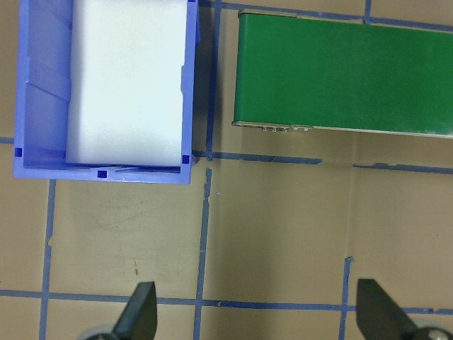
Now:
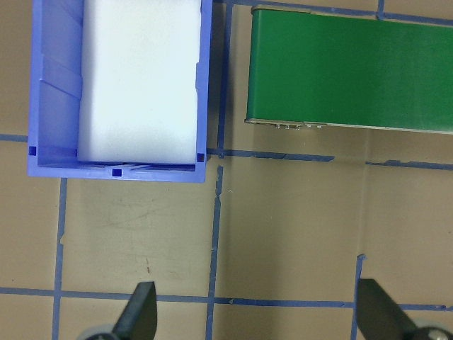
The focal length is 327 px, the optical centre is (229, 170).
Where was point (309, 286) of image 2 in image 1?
[297, 289]
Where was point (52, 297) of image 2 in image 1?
[39, 299]
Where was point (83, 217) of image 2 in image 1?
[72, 218]
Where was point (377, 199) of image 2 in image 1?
[365, 202]
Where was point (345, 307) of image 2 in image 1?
[333, 310]
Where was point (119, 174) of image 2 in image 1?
[105, 176]
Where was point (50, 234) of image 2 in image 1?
[38, 236]
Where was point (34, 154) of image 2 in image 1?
[20, 155]
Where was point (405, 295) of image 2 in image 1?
[393, 298]
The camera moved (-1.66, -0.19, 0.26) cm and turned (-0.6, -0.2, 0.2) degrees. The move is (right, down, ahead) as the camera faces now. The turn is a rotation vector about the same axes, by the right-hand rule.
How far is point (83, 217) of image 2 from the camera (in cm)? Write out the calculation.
In image 1: (72, 218)
Lens distortion: small
Corrected for the turn = (72, 218) rotated by (0.6, 0.2, -0.2) degrees = (74, 215)
Disparity in x = 74 - 83 = -9 px, too small to triangulate
Depth: about 50.8 cm
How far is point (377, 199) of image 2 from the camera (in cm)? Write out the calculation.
In image 1: (365, 202)
Lens distortion: small
Corrected for the turn = (365, 202) rotated by (0.6, 0.2, -0.2) degrees = (366, 198)
Disparity in x = 366 - 377 = -11 px
Pixels from centre = 366 - 229 = 137 px
Depth = (focal length * move right - pixels from centre * move ahead) / disparity = (327 * (-1.66) - 137 * 0.26) / (-11) = (-542.82 - 35.62) / (-11) = -578.44 / (-11) = 52.6 cm
